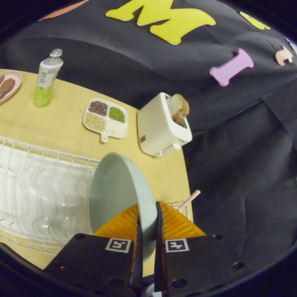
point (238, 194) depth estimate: 61.1 centimeters
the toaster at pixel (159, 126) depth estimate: 43.1 centimeters
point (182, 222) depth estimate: 9.2 centimeters
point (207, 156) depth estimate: 88.7 centimeters
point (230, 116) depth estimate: 80.5 centimeters
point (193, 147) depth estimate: 100.0 centimeters
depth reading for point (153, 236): 8.8 centimeters
